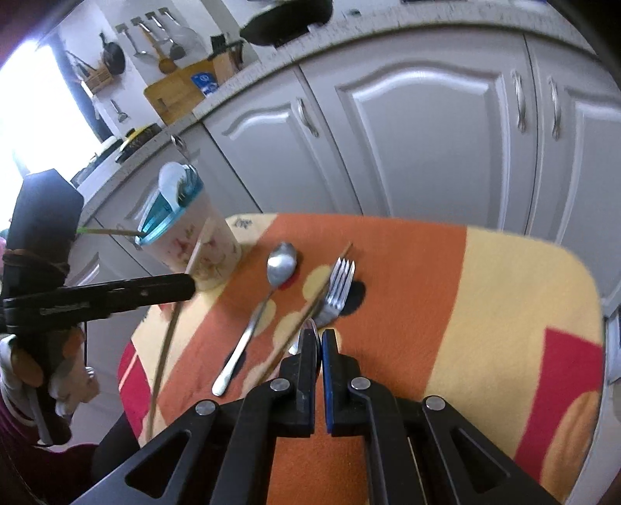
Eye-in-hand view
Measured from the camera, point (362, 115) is 40.1 centimetres away.
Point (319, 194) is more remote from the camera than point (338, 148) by 17.2 centimetres.
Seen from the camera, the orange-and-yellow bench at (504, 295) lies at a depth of 14.5 centimetres.
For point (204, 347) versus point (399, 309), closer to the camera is point (399, 309).
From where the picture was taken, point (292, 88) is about 41.0 centimetres away.
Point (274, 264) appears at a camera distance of 26.2 centimetres.
